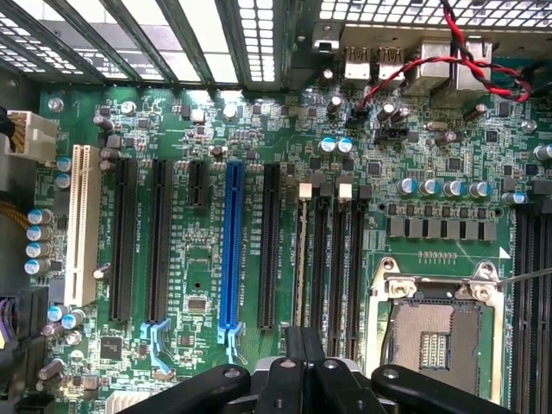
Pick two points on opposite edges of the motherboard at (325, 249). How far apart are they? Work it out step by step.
Real span ≈ 28.0 cm
Edges: (32, 249), (536, 249)
Apparent span = 536 - 32 = 504 px
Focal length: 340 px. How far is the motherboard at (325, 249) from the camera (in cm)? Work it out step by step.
Depth = focal length × real span / apparent span = 340 × 28.0 / 504 = 18.9 cm
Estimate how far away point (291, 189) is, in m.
0.193
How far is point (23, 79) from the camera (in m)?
0.187
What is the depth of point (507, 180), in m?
0.190
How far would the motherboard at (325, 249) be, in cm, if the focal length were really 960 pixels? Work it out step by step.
Depth = focal length × real span / apparent span = 960 × 28.0 / 504 = 53.3 cm
